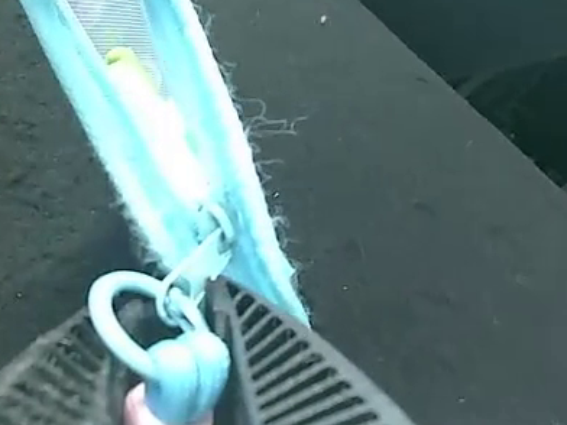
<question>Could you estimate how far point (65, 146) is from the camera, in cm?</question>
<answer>31.3 cm</answer>
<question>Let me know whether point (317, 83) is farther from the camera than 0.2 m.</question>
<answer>Yep</answer>
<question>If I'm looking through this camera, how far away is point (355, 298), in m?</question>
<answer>0.349 m</answer>
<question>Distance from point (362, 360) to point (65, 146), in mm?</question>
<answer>180 mm</answer>
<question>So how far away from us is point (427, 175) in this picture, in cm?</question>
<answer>42.4 cm</answer>
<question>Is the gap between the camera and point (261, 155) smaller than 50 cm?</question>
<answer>Yep</answer>
